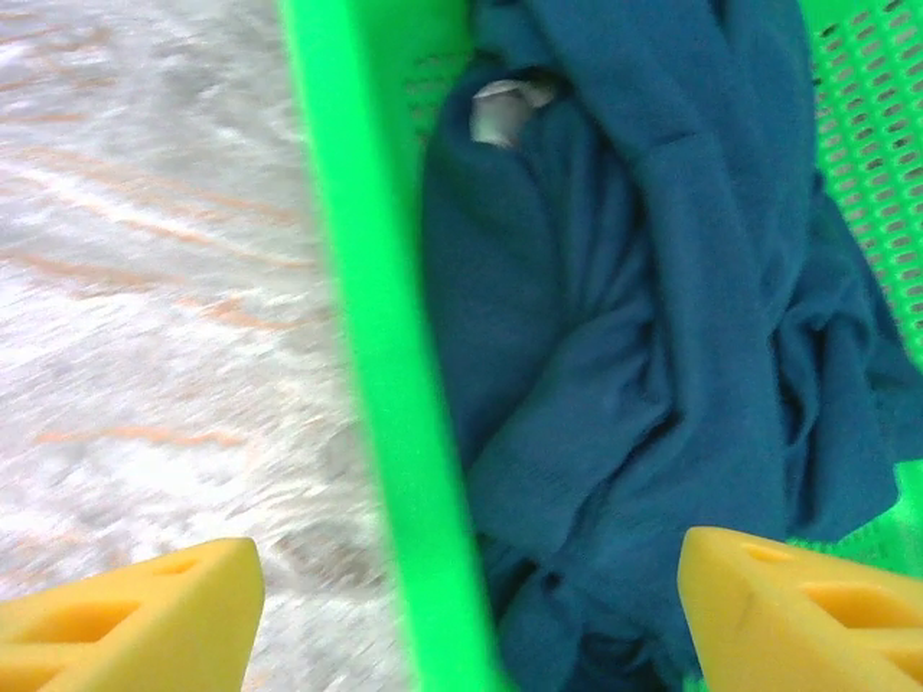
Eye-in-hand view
**Should the camera swing left or right to bring the dark navy-blue garment at column 649, row 317 toward the centre of the view?**
Right

**Is the dark navy-blue garment at column 649, row 317 closer to the left or right edge of the photo?**
Right

